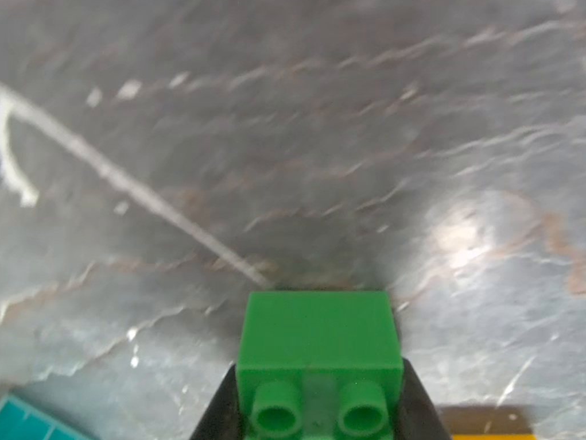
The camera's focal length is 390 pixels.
- measured depth of pixel (x=373, y=29): 6.2 cm.
- distance camera to the green brick at (x=319, y=353): 7.8 cm.
- depth at pixel (x=554, y=358): 9.6 cm.
